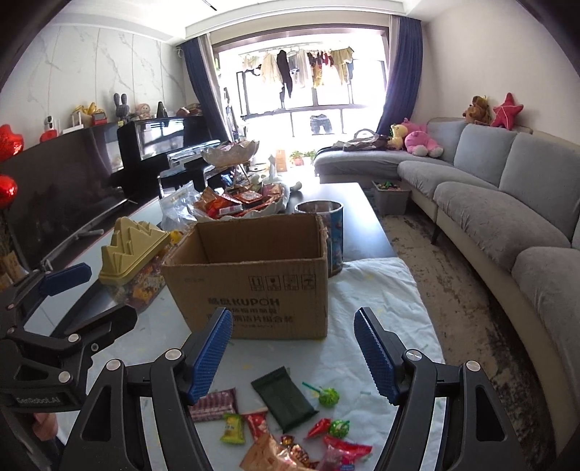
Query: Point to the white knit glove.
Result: not in view
Query: What's the z-distance of point (358, 151) from the camera? Write numbers in words.
Result: one hundred eighty-five centimetres
Query: Point to a red sachet.
Result: (258, 424)
Query: Could you estimate how far point (451, 267) is from the camera? Write numbers in words.
Result: one hundred centimetres
Query: the depth at the round tin? Write numbers in words.
Result: forty-three centimetres
Query: Is it the case that the yellow-green candy located at (231, 430) is closer to the camera than point (139, 126)?
Result: yes
